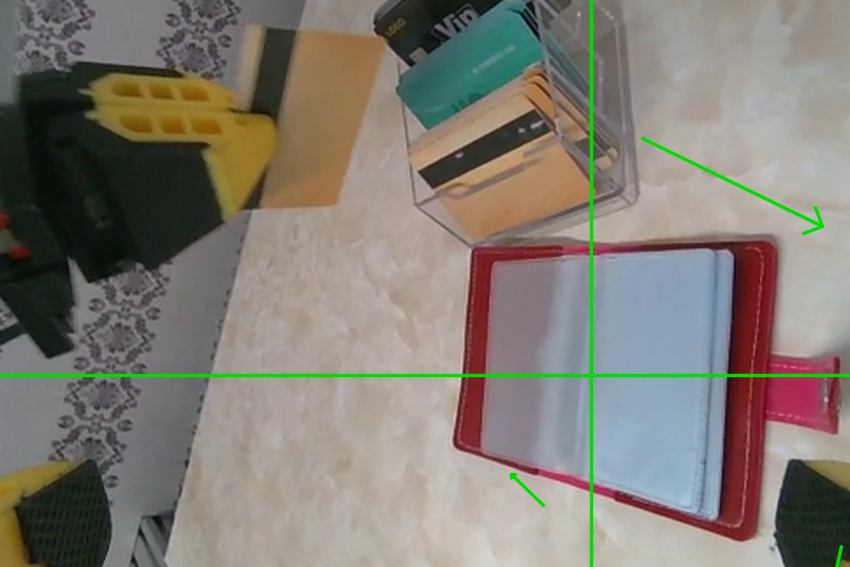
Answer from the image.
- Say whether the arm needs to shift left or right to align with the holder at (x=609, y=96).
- right
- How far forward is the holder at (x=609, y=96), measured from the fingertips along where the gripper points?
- about 24.2 centimeters
